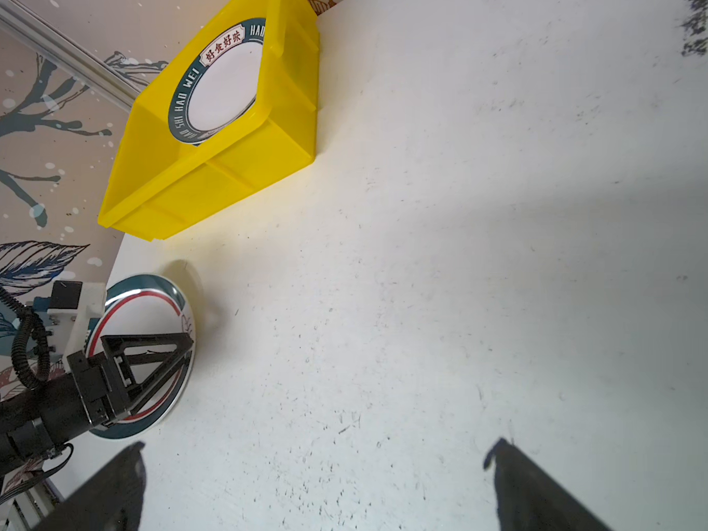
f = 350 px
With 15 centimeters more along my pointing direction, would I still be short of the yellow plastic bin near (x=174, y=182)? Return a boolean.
true

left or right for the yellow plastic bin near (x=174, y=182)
left

